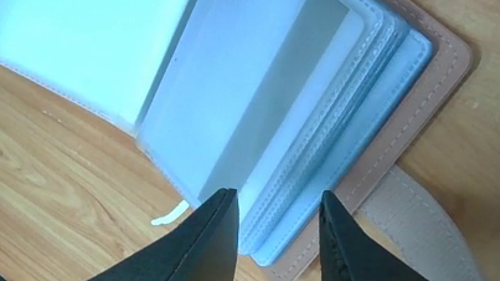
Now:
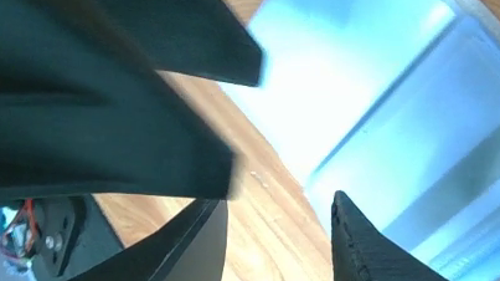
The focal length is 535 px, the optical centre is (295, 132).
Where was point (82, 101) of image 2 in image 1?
out of view
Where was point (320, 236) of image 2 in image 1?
[123, 152]
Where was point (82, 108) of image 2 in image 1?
out of view
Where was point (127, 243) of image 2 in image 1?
out of view
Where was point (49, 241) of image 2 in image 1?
out of view
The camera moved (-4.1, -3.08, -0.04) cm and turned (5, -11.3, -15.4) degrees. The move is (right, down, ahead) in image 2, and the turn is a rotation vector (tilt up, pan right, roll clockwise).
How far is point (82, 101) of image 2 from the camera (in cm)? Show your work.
In image 1: out of view, so can't triangulate
Estimated depth ≈ 11.0 cm
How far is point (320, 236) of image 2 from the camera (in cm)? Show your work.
In image 1: (123, 152)
Lens distortion: small
Corrected for the turn = (123, 152) rotated by (-5, 11.3, 15.4) degrees = (227, 166)
Disparity in x = 227 - 320 = -93 px
Pixels from centre = 227 - 295 = -68 px
Depth = (focal length * move right - pixels from centre * move ahead) / disparity = (535 * (-4.1) - (-68) * (-0.04)) / (-93) = (-2193.5 - 2.72) / (-93) = -2196.22 / (-93) = 23.6 cm
